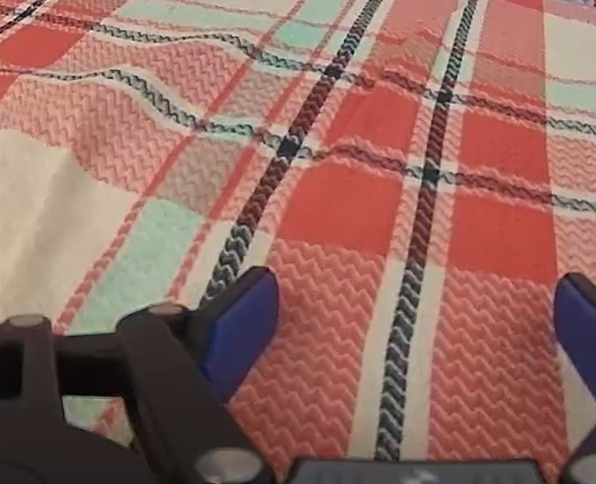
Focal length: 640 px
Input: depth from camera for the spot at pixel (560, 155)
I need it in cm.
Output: 20.8
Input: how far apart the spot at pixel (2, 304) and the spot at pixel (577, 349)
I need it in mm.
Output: 132
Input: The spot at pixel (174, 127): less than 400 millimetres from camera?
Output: yes
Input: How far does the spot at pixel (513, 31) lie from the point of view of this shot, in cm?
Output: 28.0
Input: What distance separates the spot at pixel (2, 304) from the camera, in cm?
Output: 14.5
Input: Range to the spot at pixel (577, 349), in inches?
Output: 4.8
